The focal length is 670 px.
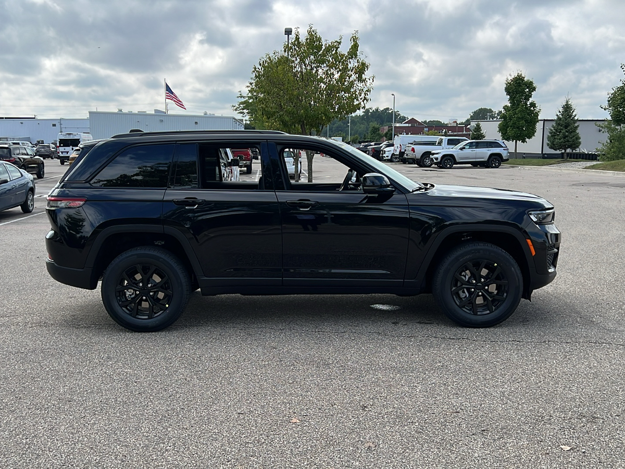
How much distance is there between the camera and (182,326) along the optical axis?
242 inches

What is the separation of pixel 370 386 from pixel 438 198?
6.61 ft

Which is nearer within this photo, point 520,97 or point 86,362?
point 86,362

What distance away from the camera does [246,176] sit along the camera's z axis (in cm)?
662

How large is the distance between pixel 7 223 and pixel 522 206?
12.4 metres

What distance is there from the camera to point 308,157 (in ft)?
28.4

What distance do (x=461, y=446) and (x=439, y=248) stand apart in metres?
2.64

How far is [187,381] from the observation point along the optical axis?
15.5ft

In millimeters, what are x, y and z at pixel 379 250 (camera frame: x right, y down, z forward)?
(589, 139, 5880)

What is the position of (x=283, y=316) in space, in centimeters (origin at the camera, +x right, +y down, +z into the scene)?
(-28, 79, 648)

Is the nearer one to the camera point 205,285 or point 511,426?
point 511,426

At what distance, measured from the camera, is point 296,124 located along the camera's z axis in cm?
2442

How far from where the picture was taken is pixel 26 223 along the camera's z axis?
14.8 metres

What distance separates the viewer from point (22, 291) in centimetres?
770

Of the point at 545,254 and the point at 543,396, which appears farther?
the point at 545,254

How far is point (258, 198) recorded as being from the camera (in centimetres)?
589

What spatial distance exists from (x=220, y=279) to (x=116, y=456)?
2.50 m

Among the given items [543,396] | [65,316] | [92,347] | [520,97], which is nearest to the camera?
[543,396]

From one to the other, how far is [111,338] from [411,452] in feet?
10.4

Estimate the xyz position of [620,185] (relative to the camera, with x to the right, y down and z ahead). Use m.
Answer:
(11.14, -1.78, 24.47)

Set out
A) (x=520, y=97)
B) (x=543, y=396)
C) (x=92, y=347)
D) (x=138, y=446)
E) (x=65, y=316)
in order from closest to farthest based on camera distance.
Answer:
1. (x=138, y=446)
2. (x=543, y=396)
3. (x=92, y=347)
4. (x=65, y=316)
5. (x=520, y=97)

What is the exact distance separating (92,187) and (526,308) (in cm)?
434

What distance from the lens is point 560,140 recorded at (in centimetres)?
5853
